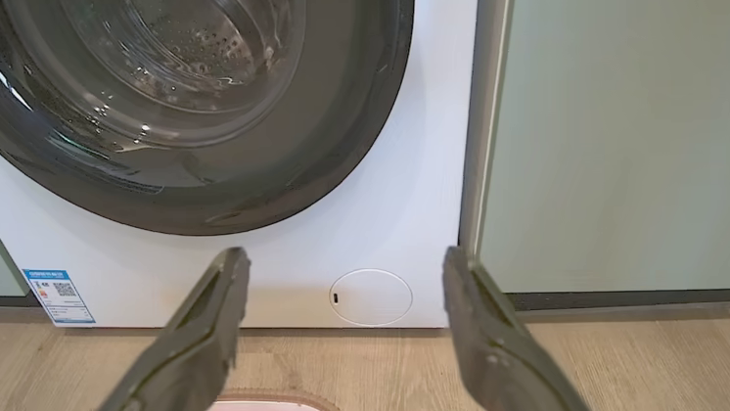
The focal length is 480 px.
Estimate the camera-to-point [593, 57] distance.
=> Point [593, 57] appears at a camera distance of 49.4 cm.
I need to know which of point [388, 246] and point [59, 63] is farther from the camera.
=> Ranking point [388, 246] and point [59, 63] by depth, the farther comes out as point [388, 246].
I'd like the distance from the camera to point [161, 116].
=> The range from the camera to point [161, 116] is 52.3 cm.
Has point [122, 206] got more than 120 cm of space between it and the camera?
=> Nope
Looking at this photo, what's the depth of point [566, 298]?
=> The distance from the camera to point [566, 298] is 69.7 cm.
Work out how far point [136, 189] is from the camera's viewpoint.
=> The camera sees point [136, 189] at a depth of 53.1 cm.
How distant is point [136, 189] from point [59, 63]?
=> A straight line from point [59, 63] to point [136, 189] would be 15.7 cm long.
